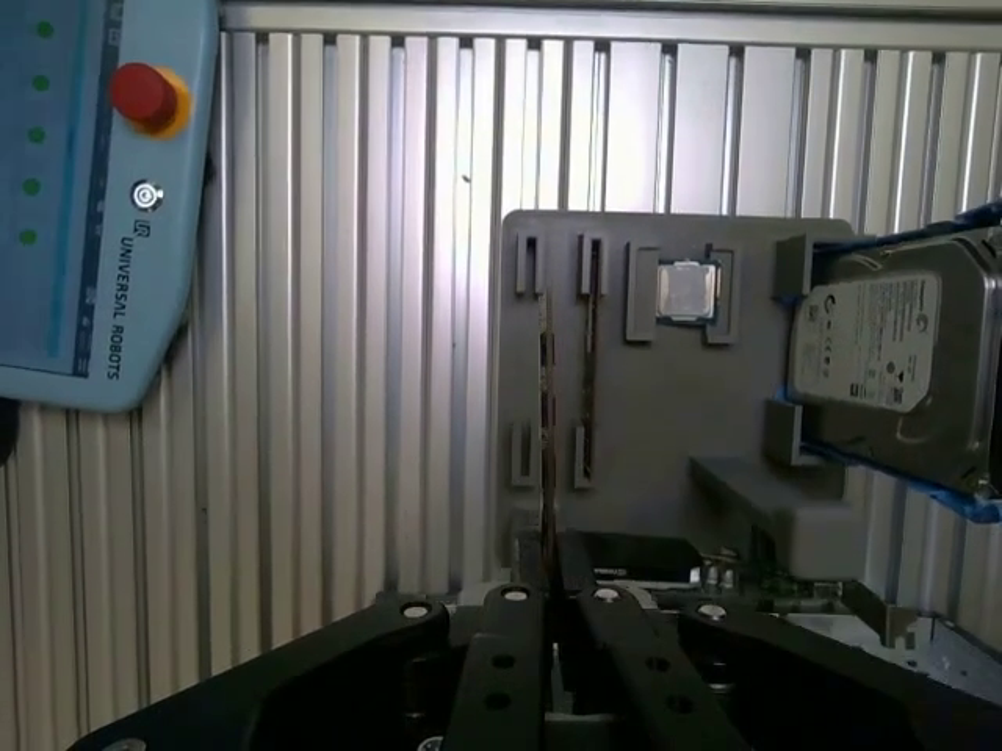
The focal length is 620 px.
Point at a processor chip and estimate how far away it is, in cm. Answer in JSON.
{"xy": [688, 291], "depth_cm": 35.3}
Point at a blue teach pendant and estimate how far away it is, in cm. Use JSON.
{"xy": [79, 205], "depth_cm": 33.6}
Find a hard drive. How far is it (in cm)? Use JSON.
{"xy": [893, 368], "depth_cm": 26.6}
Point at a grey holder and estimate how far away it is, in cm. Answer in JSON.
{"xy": [658, 454], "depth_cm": 37.0}
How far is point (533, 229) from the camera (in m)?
0.36
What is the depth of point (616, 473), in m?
0.37
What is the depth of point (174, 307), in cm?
34.0
